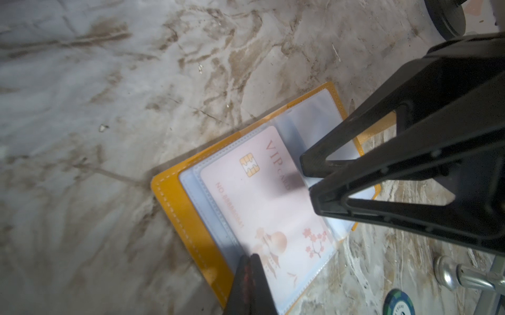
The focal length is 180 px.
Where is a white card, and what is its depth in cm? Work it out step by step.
Position in the image: (253, 182)
Edge pixels: (235, 148), (309, 273)
Apparent size = √((309 − 235)² + (273 − 148)²) = 145 px
Real size ≈ 8.5 cm
Depth = focal length × real size / apparent size = 180 × 8.5 / 145 = 10.6 cm
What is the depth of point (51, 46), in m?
0.085
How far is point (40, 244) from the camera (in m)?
0.072
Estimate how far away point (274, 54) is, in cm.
14.4
